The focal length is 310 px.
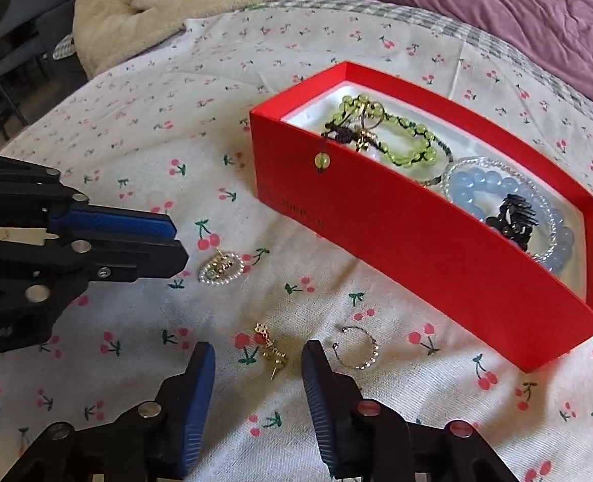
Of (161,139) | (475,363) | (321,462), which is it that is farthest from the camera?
(161,139)

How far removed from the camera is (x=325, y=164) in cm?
11.8

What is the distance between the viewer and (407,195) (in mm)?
110

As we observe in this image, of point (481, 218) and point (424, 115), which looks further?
point (424, 115)

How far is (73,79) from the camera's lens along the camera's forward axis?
79.0 centimetres

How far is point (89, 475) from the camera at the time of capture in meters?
0.050

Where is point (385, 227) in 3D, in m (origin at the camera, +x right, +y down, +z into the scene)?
(0.037, -0.006, 0.128)

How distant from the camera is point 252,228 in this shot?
0.164 meters

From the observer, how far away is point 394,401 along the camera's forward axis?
109 mm

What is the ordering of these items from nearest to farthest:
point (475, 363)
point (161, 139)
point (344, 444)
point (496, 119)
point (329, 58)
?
point (344, 444)
point (475, 363)
point (161, 139)
point (496, 119)
point (329, 58)

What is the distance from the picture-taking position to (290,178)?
147 mm

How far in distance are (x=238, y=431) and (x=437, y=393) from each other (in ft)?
0.271

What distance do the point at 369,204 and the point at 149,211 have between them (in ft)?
0.409

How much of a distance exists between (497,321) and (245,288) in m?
0.116

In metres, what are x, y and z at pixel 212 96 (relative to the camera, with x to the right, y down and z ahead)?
(-0.070, -0.129, 0.248)

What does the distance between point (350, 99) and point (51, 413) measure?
0.220 meters

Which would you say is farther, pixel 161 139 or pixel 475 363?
pixel 161 139

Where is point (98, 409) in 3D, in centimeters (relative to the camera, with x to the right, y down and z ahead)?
(-8.5, 7.3, 10.1)

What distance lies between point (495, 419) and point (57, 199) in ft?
0.681

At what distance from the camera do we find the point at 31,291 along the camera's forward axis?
0.064 m

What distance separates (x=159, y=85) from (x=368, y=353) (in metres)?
0.322

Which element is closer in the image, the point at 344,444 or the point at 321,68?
the point at 344,444

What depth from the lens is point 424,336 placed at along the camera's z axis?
126 millimetres
